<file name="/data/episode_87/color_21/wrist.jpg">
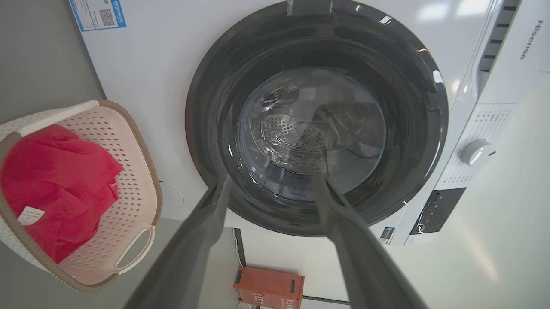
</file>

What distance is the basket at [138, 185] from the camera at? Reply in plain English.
The camera depth at the basket at [138, 185] is 467 mm.
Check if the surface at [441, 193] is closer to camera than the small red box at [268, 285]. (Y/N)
Y.
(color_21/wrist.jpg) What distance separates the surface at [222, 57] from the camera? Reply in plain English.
The surface at [222, 57] is at a depth of 360 mm.
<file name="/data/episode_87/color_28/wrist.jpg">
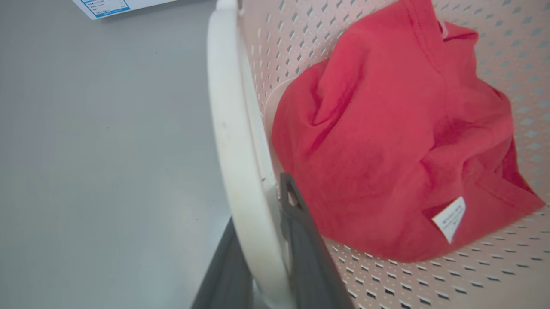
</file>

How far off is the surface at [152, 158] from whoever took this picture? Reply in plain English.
The photo places the surface at [152, 158] at a depth of 377 mm.
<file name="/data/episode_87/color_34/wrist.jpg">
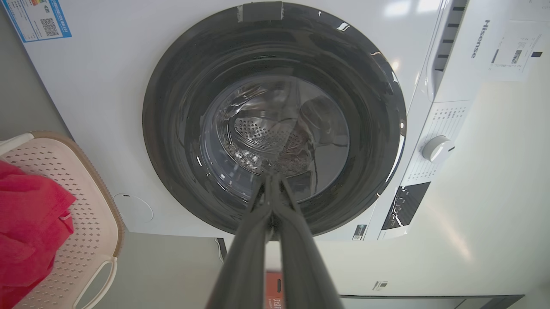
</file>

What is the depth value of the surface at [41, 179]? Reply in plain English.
Relative to the camera, the surface at [41, 179] sits at a depth of 334 mm.
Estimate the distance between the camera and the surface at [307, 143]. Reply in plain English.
The surface at [307, 143] has a depth from the camera of 451 mm.
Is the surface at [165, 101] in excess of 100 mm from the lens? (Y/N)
Y.
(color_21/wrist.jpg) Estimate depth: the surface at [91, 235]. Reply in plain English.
The camera depth at the surface at [91, 235] is 404 mm.
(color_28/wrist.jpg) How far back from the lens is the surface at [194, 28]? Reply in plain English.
The camera depth at the surface at [194, 28] is 423 mm.
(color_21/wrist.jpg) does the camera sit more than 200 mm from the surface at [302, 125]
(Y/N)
Y.
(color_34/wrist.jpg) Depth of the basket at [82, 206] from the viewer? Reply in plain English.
The basket at [82, 206] appears at a camera distance of 409 mm.
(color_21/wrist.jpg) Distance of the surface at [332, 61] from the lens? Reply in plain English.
The estimated depth of the surface at [332, 61] from the camera is 352 mm.
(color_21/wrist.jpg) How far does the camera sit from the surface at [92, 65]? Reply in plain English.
The distance between the lens and the surface at [92, 65] is 433 mm.
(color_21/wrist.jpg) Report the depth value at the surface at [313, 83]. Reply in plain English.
The surface at [313, 83] has a depth from the camera of 401 mm.
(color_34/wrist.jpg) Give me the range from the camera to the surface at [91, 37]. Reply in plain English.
The surface at [91, 37] sits 337 mm from the camera.
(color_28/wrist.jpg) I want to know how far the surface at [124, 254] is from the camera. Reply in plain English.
The surface at [124, 254] has a depth from the camera of 351 mm.
